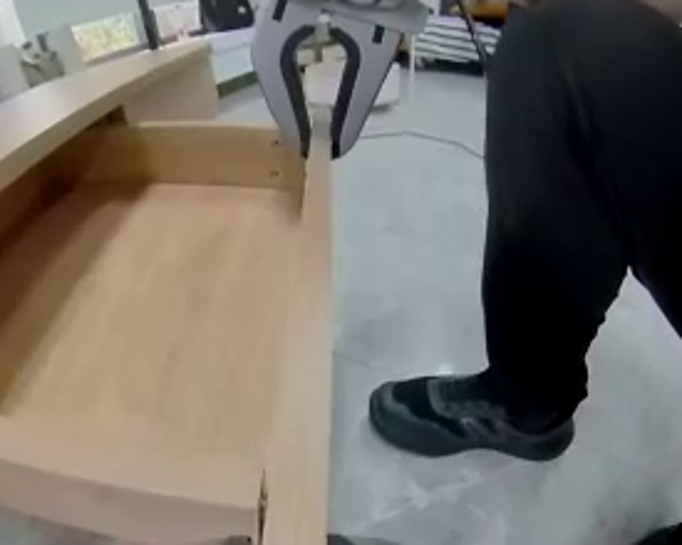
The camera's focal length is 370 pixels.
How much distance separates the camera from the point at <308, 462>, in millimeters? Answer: It's roughly 96mm from the lens.
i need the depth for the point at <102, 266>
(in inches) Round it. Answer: It's about 9in away.
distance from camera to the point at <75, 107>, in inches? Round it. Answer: 10in or so.
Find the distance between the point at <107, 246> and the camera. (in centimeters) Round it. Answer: Close to 25cm.
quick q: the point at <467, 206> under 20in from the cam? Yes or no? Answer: No
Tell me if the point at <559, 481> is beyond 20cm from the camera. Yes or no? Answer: Yes
